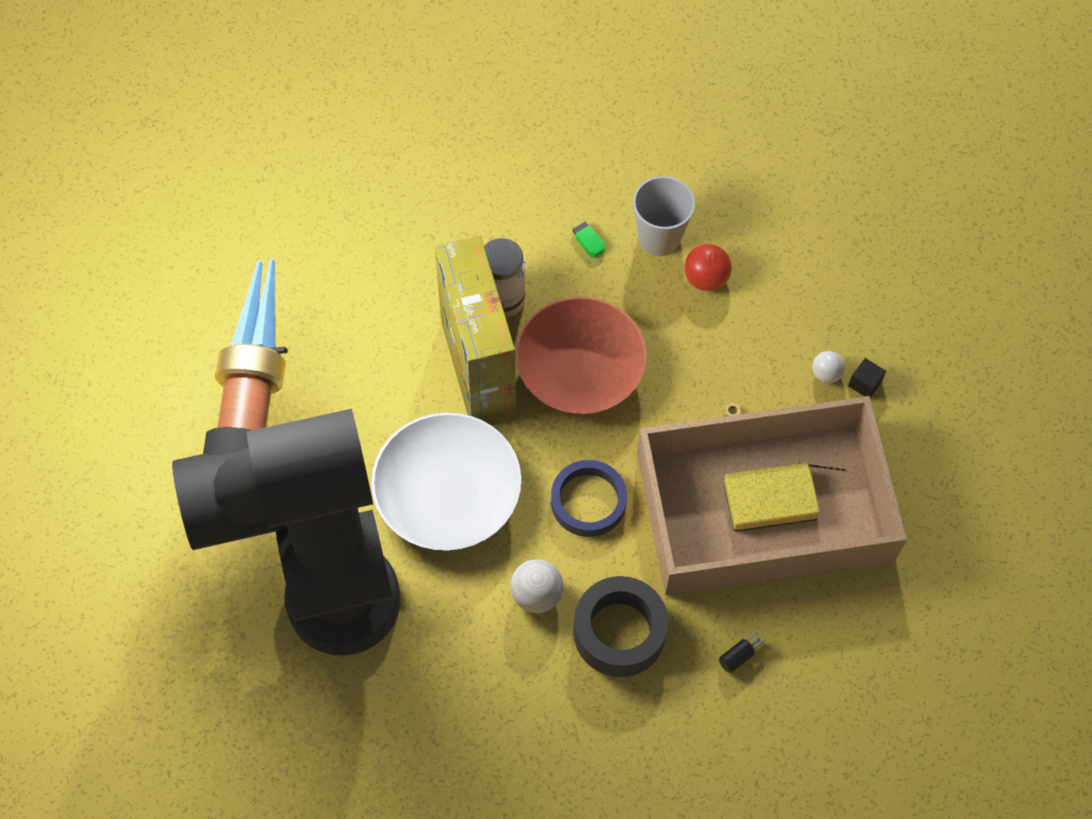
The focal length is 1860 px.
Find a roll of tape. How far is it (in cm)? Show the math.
Pixel: (594, 470)
Opposite edges: (551, 498), (626, 498)
Apparent size = 626 - 551 = 75 px
Real size: about 9.7 cm
Distance = focal length * real size / apparent size = 1860 * 9.7 / 75 = 240.6 cm
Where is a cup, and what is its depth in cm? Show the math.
Pixel: (662, 214)
Opposite edges: (660, 177), (671, 252)
Apparent size = sqrt((671 - 660)^2 + (252 - 177)^2) = 76 px
Real size: about 10.4 cm
Distance = focal length * real size / apparent size = 1860 * 10.4 / 76 = 254.5 cm
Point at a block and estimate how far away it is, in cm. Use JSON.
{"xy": [866, 378], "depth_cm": 245.3}
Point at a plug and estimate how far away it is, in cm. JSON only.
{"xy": [589, 239], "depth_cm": 255.8}
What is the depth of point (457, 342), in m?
2.349
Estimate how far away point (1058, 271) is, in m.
2.564
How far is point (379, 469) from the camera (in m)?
2.379
